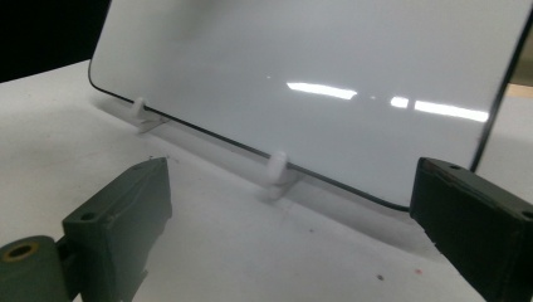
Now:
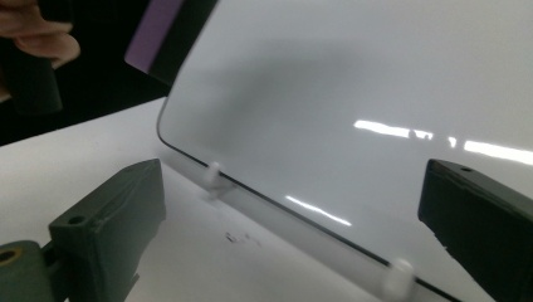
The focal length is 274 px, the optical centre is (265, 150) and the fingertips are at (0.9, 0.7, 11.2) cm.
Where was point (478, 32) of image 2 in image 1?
out of view
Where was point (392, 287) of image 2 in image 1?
[271, 173]
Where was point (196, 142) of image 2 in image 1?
[128, 84]
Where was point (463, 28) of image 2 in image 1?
out of view
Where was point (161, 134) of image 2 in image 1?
[92, 80]
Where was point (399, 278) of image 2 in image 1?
[275, 166]
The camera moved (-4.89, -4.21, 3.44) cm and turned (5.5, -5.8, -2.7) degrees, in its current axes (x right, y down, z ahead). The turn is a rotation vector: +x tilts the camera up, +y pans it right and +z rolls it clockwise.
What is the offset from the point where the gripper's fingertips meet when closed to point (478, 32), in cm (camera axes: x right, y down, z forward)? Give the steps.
Match in image 1: out of view, so can't triangulate
Depth ≈ 16.3 cm
Right of the camera ≈ 12.8 cm
Down from the camera ≈ -7.1 cm
From the fingertips = (right, down, depth) - fingertips = (12.8, -7.1, 16.3) - (0.9, 0.7, 11.2) = (11.9, -7.8, 5.1) cm
Is that point where the fingertips would close? no
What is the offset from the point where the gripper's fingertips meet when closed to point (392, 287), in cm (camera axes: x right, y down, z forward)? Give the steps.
Match in image 1: (271, 173)
Lens distortion: small
Corrected for the turn = (271, 173) rotated by (-5.5, 5.8, 2.7) degrees = (297, 201)
Disparity in x = 297 - 392 = -95 px
Pixels from centre = 297 - 265 = 32 px
Depth = (focal length * move right - pixels from centre * move ahead) / disparity = (274 * (-4.89) - 32 * 3.44) / (-95) = (-1339.86 - 110.08) / (-95) = -1449.94 / (-95) = 15.3 cm
Right of the camera = (x - centre x) * depth / focal length = (392 - 265) * 15.3 / 274 = 7.1 cm
Down from the camera = (y - centre y) * depth / focal length = (287 - 150) * 15.3 / 274 = 7.6 cm
From the fingertips = (right, down, depth) - fingertips = (7.1, 7.6, 15.3) - (0.9, 0.7, 11.2) = (6.2, 6.9, 4.1) cm
Is that point where the fingertips would close? no
